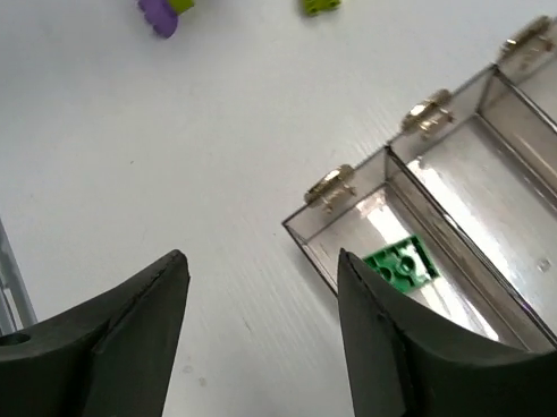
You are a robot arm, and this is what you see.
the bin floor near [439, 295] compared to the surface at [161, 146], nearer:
The bin floor near [439, 295].
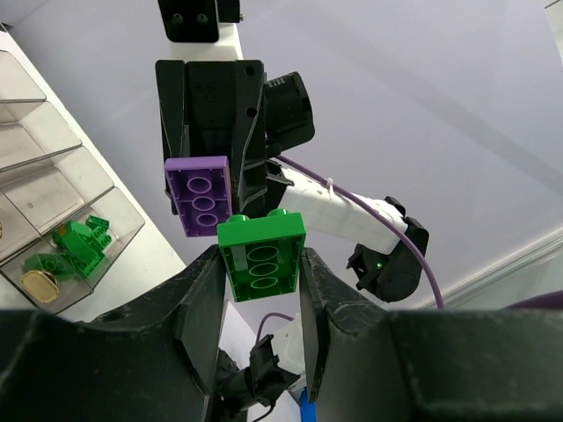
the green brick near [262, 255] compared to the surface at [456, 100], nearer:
The green brick near [262, 255].
